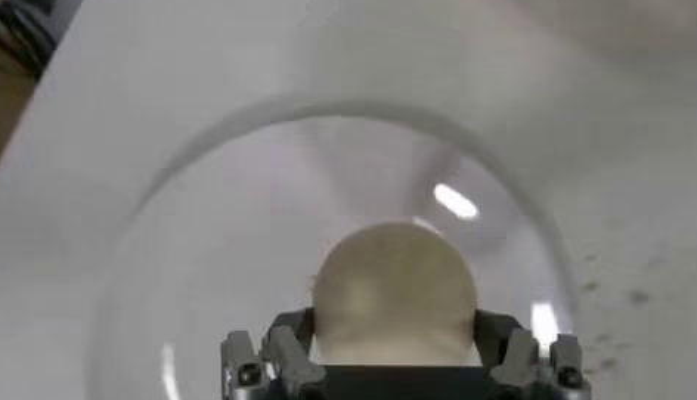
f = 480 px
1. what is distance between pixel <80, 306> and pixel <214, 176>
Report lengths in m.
My estimate is 0.126 metres.
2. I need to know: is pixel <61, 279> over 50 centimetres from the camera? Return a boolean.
false
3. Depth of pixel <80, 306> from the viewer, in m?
About 0.326 metres from the camera.
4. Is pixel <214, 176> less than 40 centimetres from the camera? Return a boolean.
true
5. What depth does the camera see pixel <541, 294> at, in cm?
The camera is 33.6 centimetres from pixel <541, 294>.
